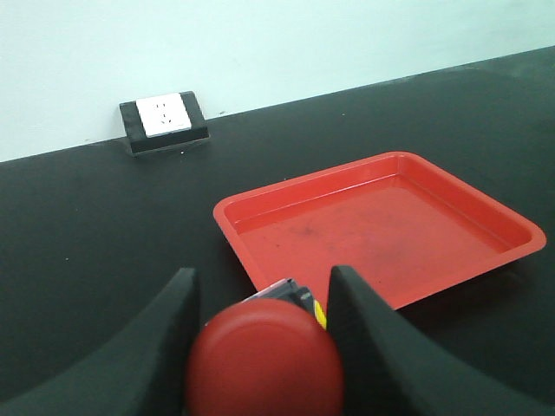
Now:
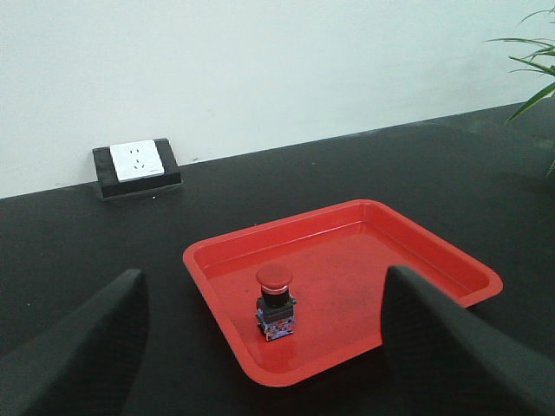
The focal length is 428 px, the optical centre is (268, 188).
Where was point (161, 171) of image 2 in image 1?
[188, 125]
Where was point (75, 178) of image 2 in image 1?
[103, 133]
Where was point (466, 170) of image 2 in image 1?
[508, 118]
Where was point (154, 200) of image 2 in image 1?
[183, 155]
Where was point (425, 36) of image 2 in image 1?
out of view
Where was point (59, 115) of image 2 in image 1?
[84, 70]
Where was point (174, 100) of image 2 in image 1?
[199, 51]
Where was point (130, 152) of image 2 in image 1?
[156, 106]
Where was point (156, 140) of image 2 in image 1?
[182, 94]
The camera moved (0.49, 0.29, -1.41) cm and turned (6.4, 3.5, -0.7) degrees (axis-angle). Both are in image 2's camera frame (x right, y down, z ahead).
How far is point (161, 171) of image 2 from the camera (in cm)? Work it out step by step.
Match in image 1: (188, 125)
Lens distortion: small
Without the rotation = (188, 125) rotated by (-6.4, -3.5, 0.7) degrees = (162, 172)
Disparity in x = 162 - 161 = 1 px, too small to triangulate
Depth: about 83.2 cm
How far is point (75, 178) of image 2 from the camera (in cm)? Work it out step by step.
Match in image 1: (103, 133)
Lens distortion: small
Without the rotation = (103, 133) rotated by (-6.4, -3.5, 0.7) degrees = (74, 178)
Disparity in x = 74 - 75 = -1 px, too small to triangulate
Depth: about 84.9 cm
